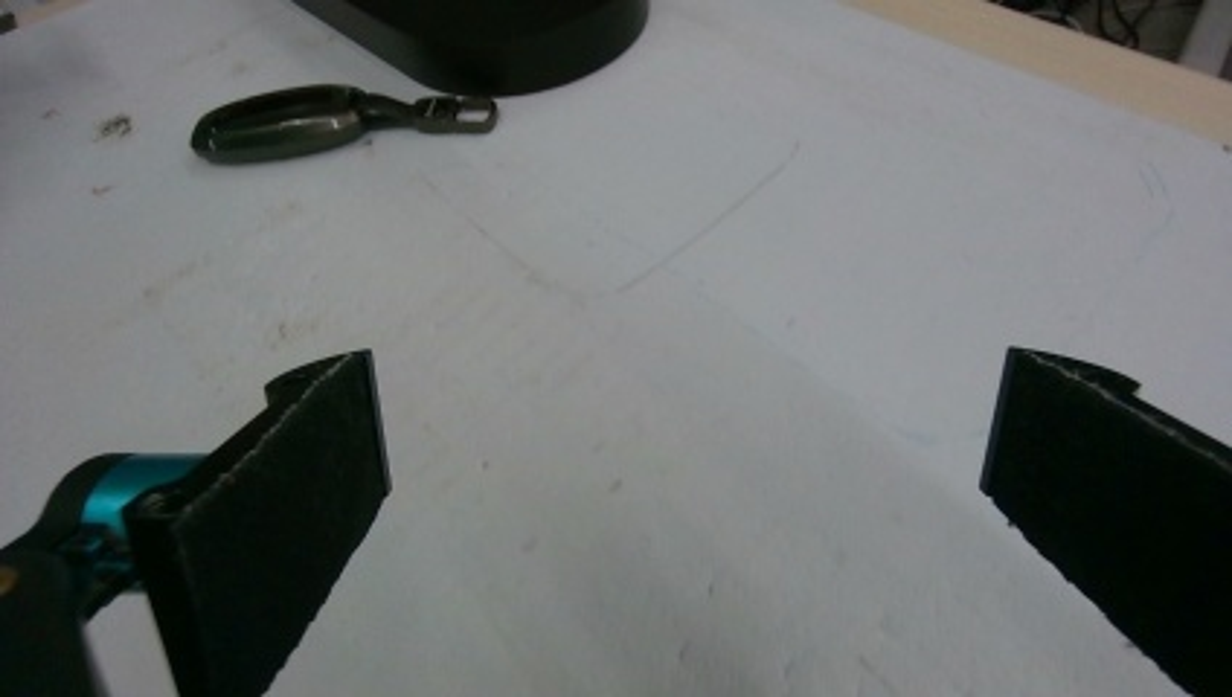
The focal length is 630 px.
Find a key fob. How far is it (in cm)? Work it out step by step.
Location: (289, 120)
Endpoints: (191, 136), (471, 98)
Apparent size = sqrt((471 - 191)^2 + (136 - 98)^2) = 283 px
Physical size ≈ 13.8 cm
Distance = focal length * physical size / apparent size = 630 * 13.8 / 283 = 30.7 cm
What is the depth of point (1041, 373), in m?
0.083
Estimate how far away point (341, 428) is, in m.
0.083
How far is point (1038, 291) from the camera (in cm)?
22.9
